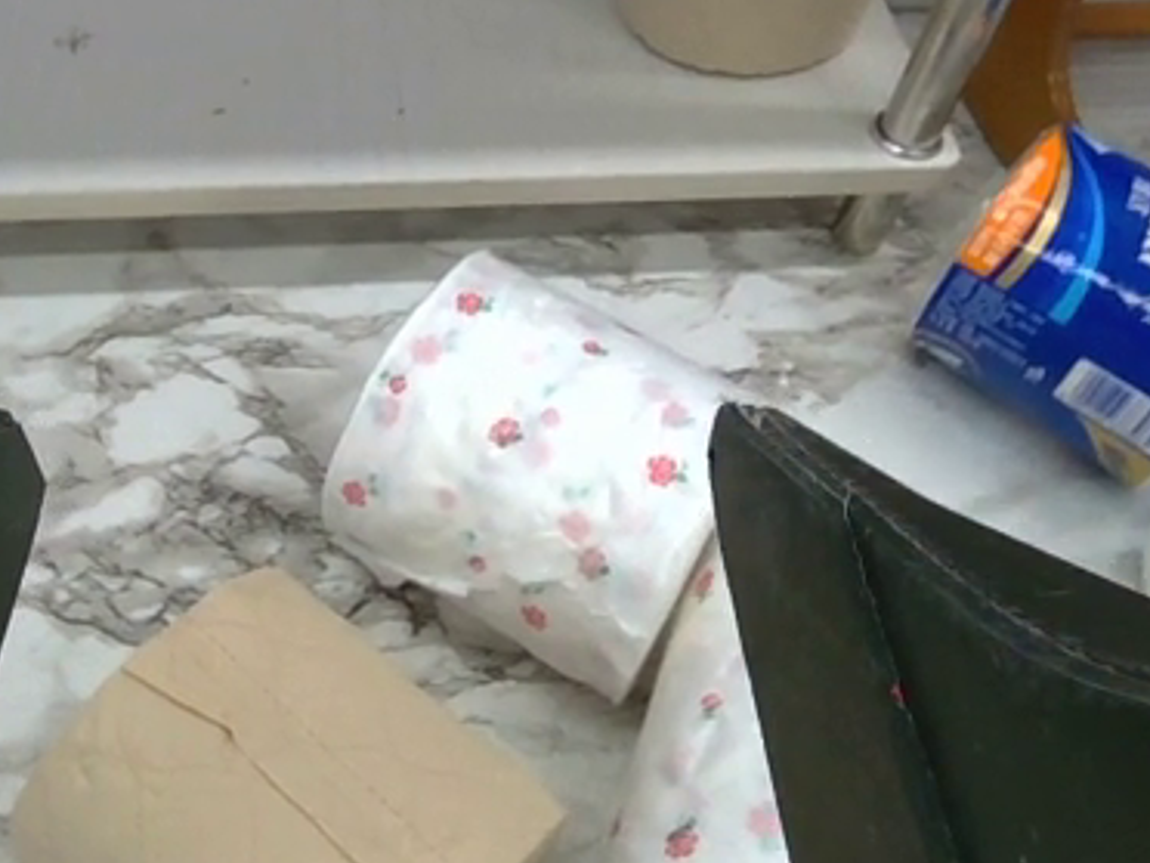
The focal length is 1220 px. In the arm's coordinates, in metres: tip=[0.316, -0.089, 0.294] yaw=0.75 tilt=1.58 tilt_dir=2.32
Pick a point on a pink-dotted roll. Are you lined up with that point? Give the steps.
Pink-dotted roll: pixel (542, 471)
Going straight down, the gripper lands at: (366, 854)
Offset right in the picture ≈ 0.050 m
Offset up in the picture ≈ 0.113 m
Picture right, in the arm's axes = (cos(yaw), sin(yaw)) = (cos(0.75), sin(0.75)) = (0.732, 0.682)
Picture up, in the arm's axes = (-sin(yaw), cos(yaw)) = (-0.682, 0.732)
Move = offset right × picture right + offset up × picture up = 0.050 × (0.732, 0.682) + 0.113 × (-0.682, 0.732) = (-0.040, 0.117) m
Target = tip + move = (0.316, -0.089) + (-0.040, 0.117) = (0.276, 0.028) m
Distance to move = √((-0.040)² + 0.117²) = 0.124 m
Lined up (within 0.02 m)? 0.124 ≥ 0.02, so no
